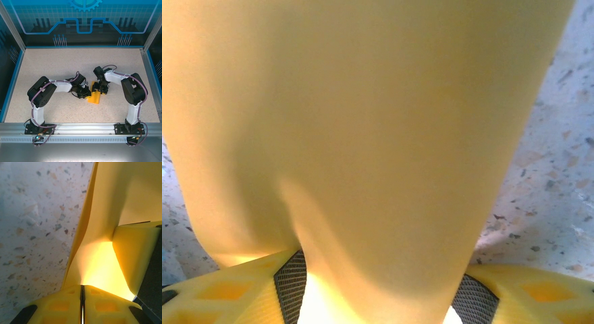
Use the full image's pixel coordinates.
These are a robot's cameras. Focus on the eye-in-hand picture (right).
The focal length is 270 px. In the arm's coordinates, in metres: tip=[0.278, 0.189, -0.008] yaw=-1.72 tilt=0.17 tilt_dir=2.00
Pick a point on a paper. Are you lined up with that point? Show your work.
Paper: pixel (378, 135)
Spot straight below the gripper: (382, 263)
Offset right in the image ≈ 0.000 m
Offset up in the image ≈ 0.052 m
Image right, in the arm's axes = (cos(yaw), sin(yaw)) = (cos(-1.72), sin(-1.72)) = (-0.149, -0.989)
Image up, in the arm's axes = (-sin(yaw), cos(yaw)) = (0.989, -0.149)
Move = offset right · image right + offset up · image up = 0.000 · (-0.149, -0.989) + 0.052 · (0.989, -0.149) = (0.051, -0.008) m
Target = tip + move = (0.278, 0.189) + (0.051, -0.008) = (0.329, 0.181) m
Length of the move = √(0.051² + (-0.008)²) = 0.052 m
Lined up (within 0.02 m)? 0.052 ≥ 0.02, so no
